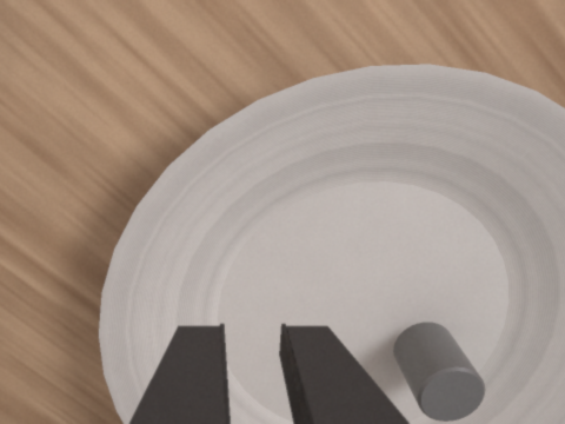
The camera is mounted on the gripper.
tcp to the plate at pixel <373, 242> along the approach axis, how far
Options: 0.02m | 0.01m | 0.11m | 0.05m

0.11m

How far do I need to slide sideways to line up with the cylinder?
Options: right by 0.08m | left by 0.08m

right by 0.08m

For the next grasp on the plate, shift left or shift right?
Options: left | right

right

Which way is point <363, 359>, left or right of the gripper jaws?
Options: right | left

right

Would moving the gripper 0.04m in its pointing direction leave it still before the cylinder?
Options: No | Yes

Yes

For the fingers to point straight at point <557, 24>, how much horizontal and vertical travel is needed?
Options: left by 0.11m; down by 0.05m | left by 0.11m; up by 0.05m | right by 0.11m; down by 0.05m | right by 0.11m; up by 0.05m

right by 0.11m; up by 0.05m

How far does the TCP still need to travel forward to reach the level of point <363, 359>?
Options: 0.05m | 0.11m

0.11m

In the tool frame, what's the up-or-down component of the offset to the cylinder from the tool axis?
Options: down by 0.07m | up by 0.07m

down by 0.07m

